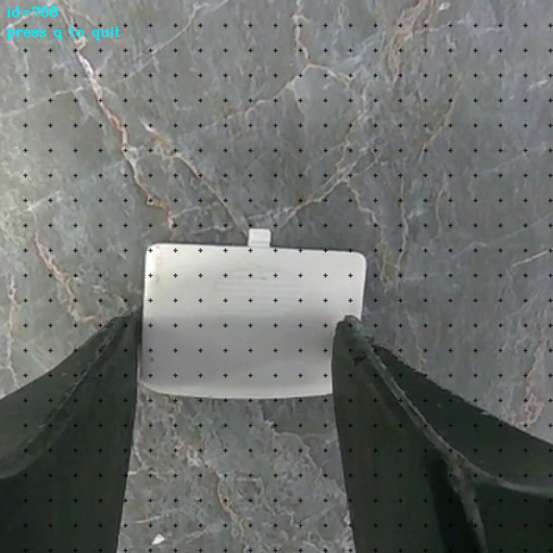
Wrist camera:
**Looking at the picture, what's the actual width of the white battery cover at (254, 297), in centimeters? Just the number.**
4.5

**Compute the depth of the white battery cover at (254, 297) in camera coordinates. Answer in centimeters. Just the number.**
15.0

